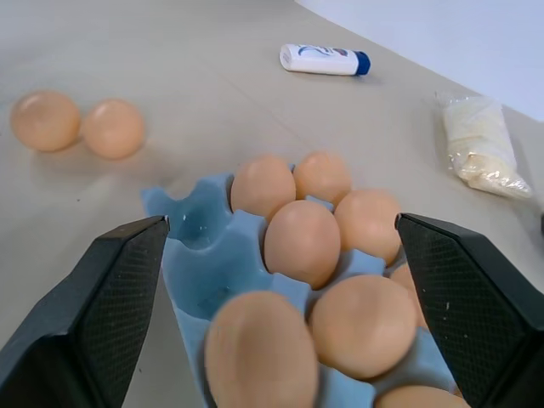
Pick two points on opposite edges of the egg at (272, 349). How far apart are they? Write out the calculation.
Actual size ≈ 3.9 cm
Edges: (205, 349), (314, 349)
Apparent size = 314 - 205 = 109 px
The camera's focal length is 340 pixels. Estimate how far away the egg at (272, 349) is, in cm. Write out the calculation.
Distance = focal length * actual size / apparent size = 340 * 3.9 / 109 = 12.2 cm
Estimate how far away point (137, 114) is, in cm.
23.9
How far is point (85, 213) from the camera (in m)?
0.203
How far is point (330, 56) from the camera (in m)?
0.420
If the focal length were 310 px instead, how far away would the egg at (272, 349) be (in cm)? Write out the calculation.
Distance = focal length * actual size / apparent size = 310 * 3.9 / 109 = 11.1 cm
